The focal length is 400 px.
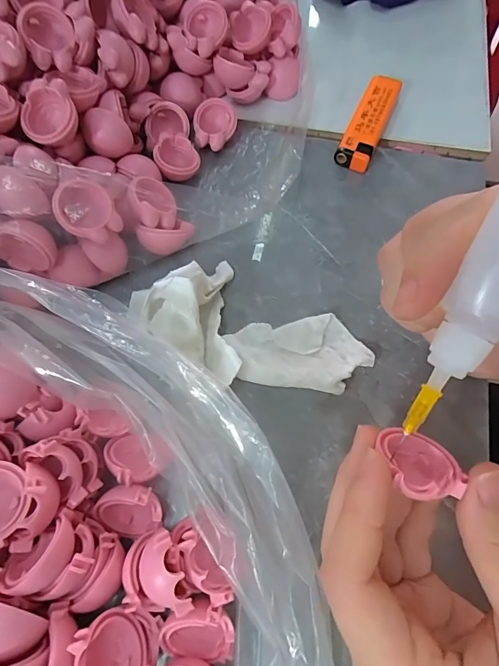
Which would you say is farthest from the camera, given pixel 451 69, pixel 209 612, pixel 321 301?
pixel 451 69

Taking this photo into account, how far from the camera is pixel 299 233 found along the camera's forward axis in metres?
0.25

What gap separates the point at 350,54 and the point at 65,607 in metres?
0.39

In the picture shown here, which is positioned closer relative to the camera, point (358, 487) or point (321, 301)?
point (358, 487)

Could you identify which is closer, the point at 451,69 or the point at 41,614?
the point at 41,614

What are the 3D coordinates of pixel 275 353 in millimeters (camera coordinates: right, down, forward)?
(14, 11, 215)

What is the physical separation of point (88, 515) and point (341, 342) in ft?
0.49

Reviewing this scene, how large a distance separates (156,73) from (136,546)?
28.0 cm

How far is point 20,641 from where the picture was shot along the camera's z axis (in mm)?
138

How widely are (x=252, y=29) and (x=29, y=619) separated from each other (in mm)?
352

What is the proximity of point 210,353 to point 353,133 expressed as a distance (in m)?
0.18

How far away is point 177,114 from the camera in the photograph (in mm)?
267

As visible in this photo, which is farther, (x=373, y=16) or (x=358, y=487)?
(x=373, y=16)

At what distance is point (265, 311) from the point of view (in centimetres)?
23.1

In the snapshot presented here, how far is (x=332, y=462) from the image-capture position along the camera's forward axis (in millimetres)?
198

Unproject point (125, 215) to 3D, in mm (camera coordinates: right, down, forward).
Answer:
(-74, -70, 236)

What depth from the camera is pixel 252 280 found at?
0.783 ft

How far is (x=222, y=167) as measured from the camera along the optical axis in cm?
27.0

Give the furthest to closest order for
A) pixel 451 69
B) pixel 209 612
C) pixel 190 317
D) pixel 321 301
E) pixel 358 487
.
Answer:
pixel 451 69, pixel 321 301, pixel 190 317, pixel 209 612, pixel 358 487

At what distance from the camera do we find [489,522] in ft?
0.43

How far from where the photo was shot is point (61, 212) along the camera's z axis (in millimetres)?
197

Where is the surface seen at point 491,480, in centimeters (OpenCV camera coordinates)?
(8.0, 4.9, 13.1)

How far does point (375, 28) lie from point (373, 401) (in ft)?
1.01
